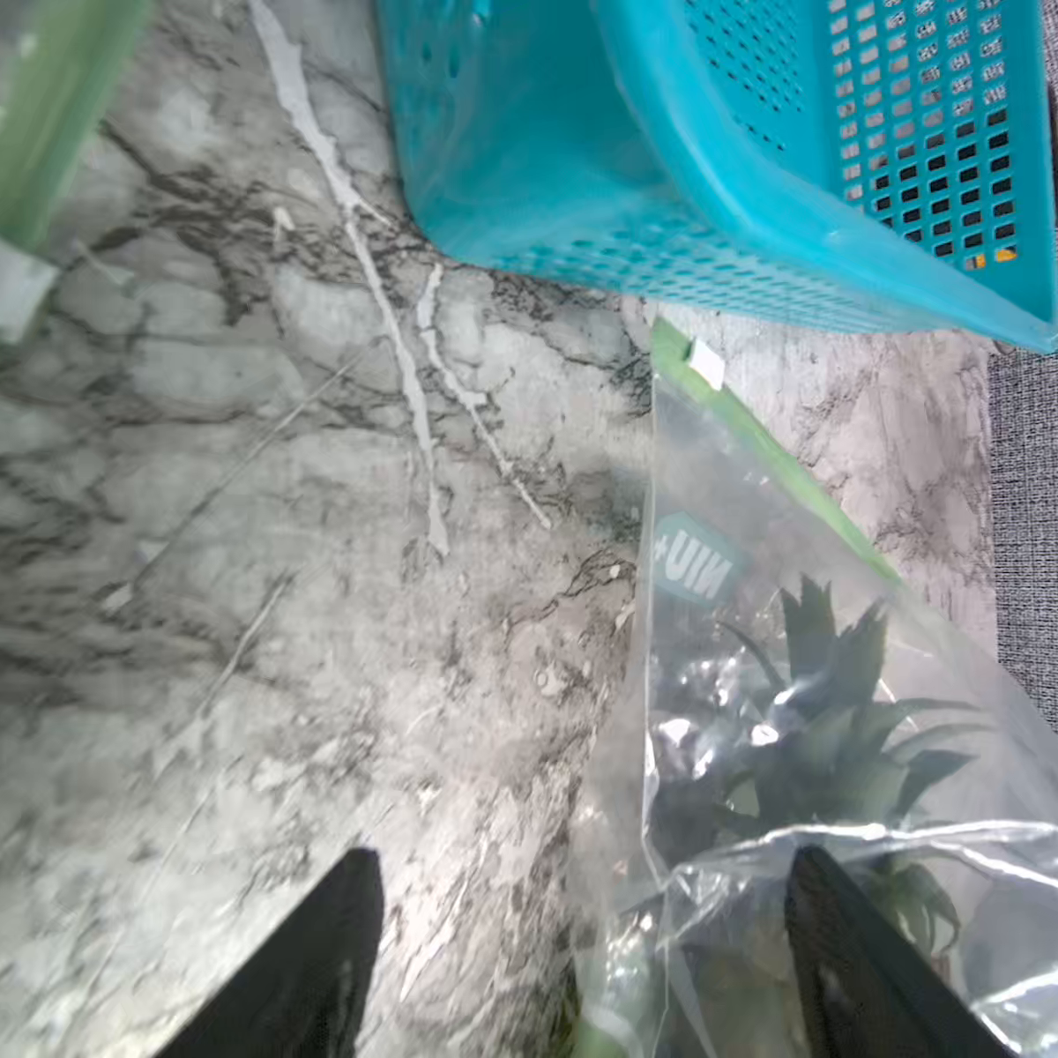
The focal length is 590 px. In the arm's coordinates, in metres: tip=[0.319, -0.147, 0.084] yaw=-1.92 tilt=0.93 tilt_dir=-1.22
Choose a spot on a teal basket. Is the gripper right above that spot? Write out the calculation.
Teal basket: at (712, 156)
Going straight down, the gripper lands at: (366, 773)
Gap right in the image ≈ -0.002 m
Gap up in the image ≈ 0.097 m
Image right, in the arm's axes = (cos(yaw), sin(yaw)) = (cos(-1.92), sin(-1.92)) = (-0.342, -0.940)
Image up, in the arm's axes = (-sin(yaw), cos(yaw)) = (0.940, -0.342)
Move = gap right × image right + gap up × image up = -0.002 × (-0.342, -0.940) + 0.097 × (0.940, -0.342) = (0.092, -0.031) m
Target = tip + move = (0.319, -0.147) + (0.092, -0.031) = (0.411, -0.178) m
Length of the move = √(0.092² + (-0.031)²) = 0.097 m
Lined up (within 0.02 m)? 0.097 ≥ 0.02, so no
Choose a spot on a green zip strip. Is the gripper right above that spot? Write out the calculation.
Green zip strip: at (84, 34)
Going straight down, the gripper lands at: (366, 773)
Gap right in the image ≈ -0.062 m
Gap up in the image ≈ 0.120 m
Image right, in the arm's axes = (cos(yaw), sin(yaw)) = (cos(-1.92), sin(-1.92)) = (-0.342, -0.940)
Image up, in the arm's axes = (-sin(yaw), cos(yaw)) = (0.940, -0.342)
Move = gap right × image right + gap up × image up = -0.062 × (-0.342, -0.940) + 0.120 × (0.940, -0.342) = (0.134, 0.017) m
Target = tip + move = (0.319, -0.147) + (0.134, 0.017) = (0.453, -0.130) m
Length of the move = √(0.134² + 0.017²) = 0.135 m
Lined up (within 0.02 m)? 0.135 ≥ 0.02, so no
